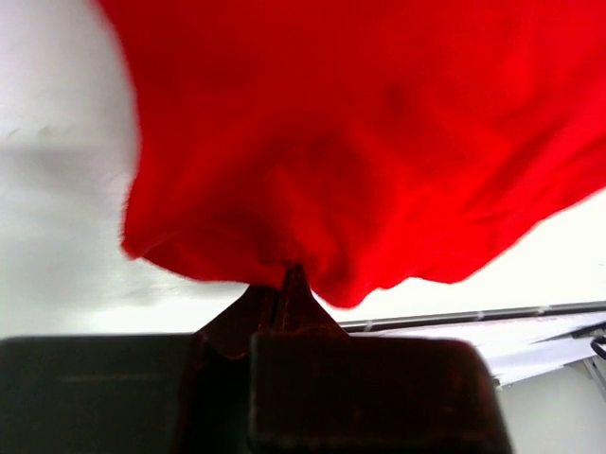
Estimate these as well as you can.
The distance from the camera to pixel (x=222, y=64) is 76 mm.
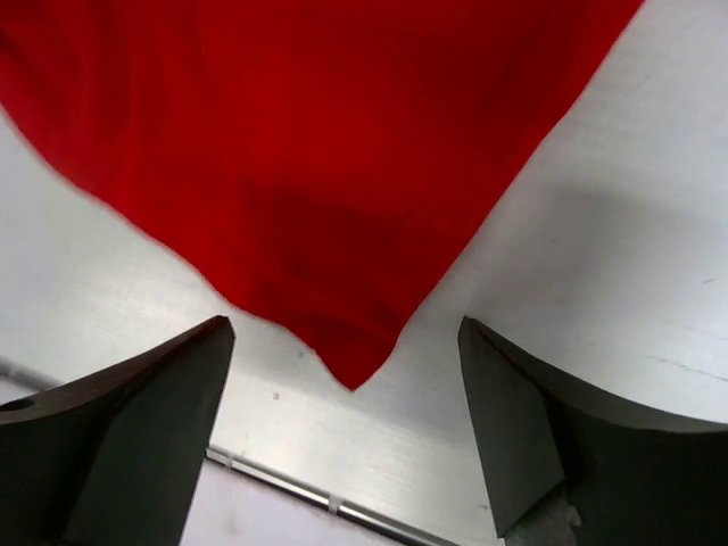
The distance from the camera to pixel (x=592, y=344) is 139 mm.
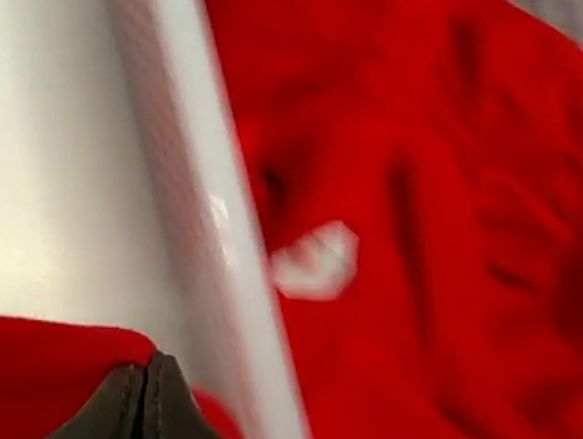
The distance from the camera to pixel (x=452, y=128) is 307 mm.
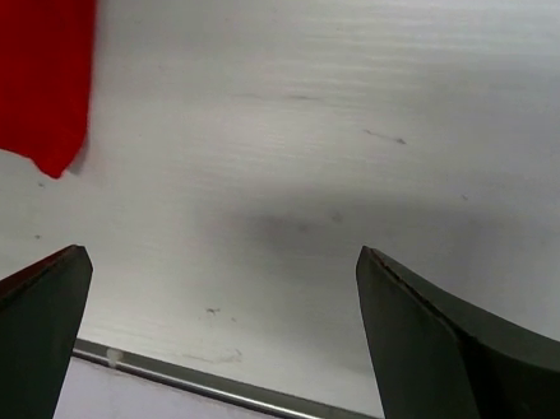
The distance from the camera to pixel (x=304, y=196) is 215 mm.
